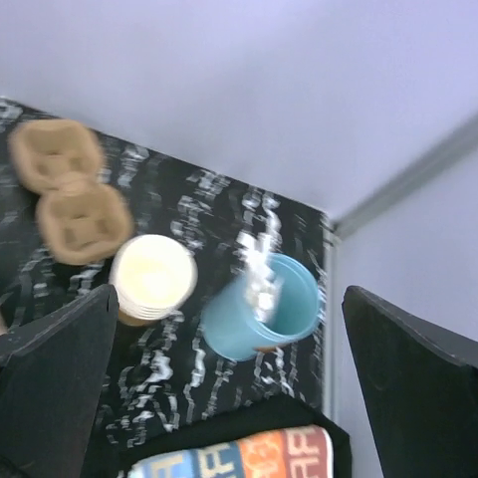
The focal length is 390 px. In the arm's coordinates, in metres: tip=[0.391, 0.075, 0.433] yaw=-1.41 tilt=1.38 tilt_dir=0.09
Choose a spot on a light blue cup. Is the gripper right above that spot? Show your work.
Light blue cup: at (233, 333)
Spot straight below the gripper: (112, 406)
Error right in the image ≈ 0.130 m
Error up in the image ≈ 0.084 m
Image right, in the arm's axes = (cos(yaw), sin(yaw)) = (cos(-1.41), sin(-1.41)) = (0.160, -0.987)
Image up, in the arm's axes = (-sin(yaw), cos(yaw)) = (0.987, 0.160)
Move = error right × image right + error up × image up = 0.130 × (0.160, -0.987) + 0.084 × (0.987, 0.160) = (0.104, -0.115) m
Goal = tip + move = (0.391, 0.075) + (0.104, -0.115) = (0.495, -0.040) m
Length of the move = √(0.104² + (-0.115)²) = 0.155 m
Lined up (within 0.02 m)? 0.155 ≥ 0.02, so no
